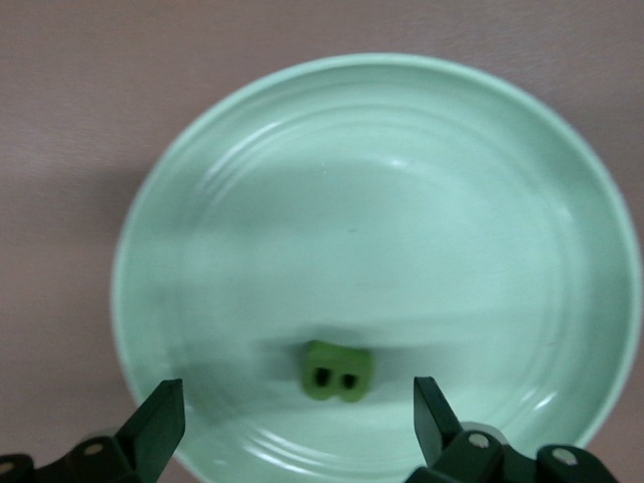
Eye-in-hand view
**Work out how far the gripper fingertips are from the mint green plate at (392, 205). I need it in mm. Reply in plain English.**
The separation between the fingertips and the mint green plate at (392, 205) measures 85 millimetres.

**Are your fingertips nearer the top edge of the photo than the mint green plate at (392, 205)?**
No.

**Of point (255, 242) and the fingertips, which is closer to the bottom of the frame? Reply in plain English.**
The fingertips are nearer the bottom of the frame than point (255, 242).

